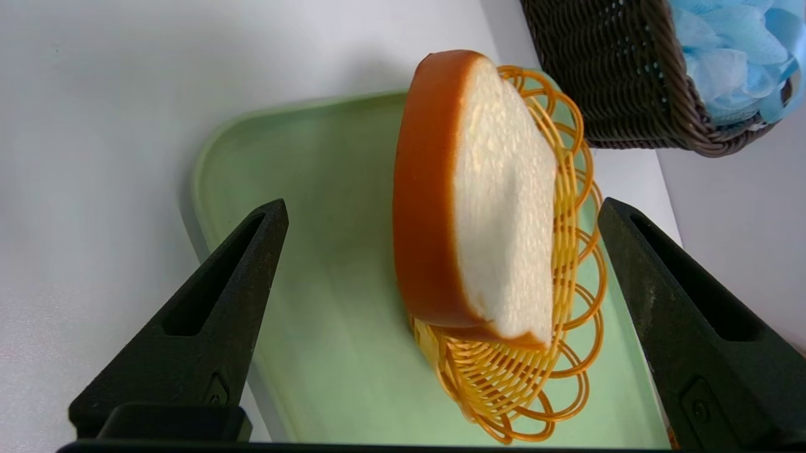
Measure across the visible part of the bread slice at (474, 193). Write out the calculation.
Physical size ≈ 9.7 cm
Edge pixels: (471, 339), (478, 53)
Apparent size = √((478 - 471)² + (339 - 53)²) = 286 px
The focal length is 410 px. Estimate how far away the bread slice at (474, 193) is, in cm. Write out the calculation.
Distance from the camera = focal length · physical size / apparent size = 410 · 9.7 / 286 = 13.9 cm
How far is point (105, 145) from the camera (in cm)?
14.9
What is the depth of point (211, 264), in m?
0.088
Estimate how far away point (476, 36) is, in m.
0.277
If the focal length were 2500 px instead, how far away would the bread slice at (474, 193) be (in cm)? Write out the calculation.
Distance from the camera = focal length · physical size / apparent size = 2500 · 9.7 / 286 = 84.8 cm
